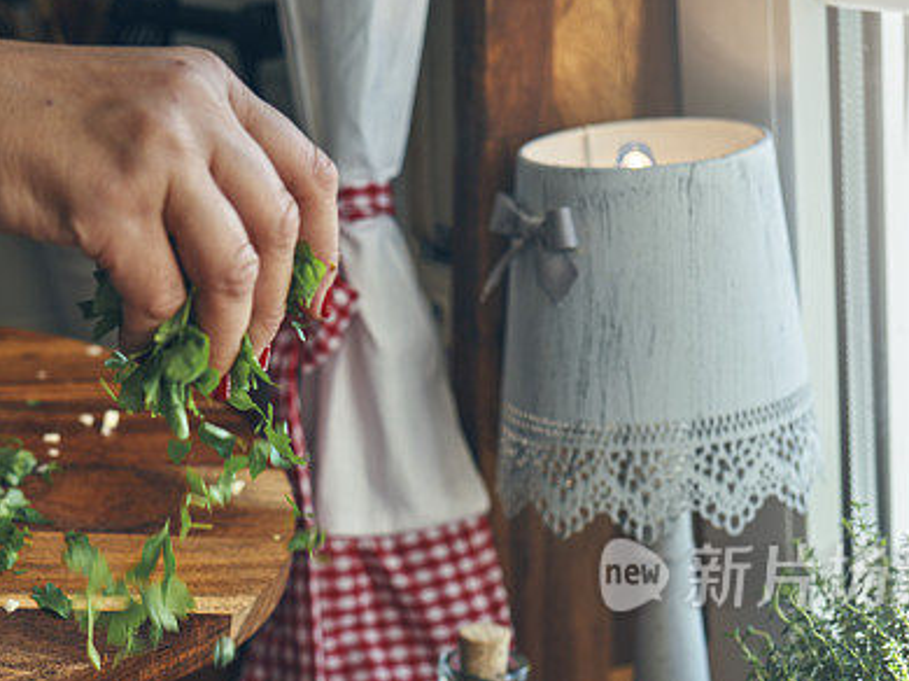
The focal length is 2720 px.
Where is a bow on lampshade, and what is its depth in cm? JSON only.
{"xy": [541, 239], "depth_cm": 115.8}
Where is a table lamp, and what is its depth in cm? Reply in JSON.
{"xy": [663, 448], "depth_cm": 115.1}
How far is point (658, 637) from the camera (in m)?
1.235
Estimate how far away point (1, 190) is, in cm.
84.6
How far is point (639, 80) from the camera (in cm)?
128.3
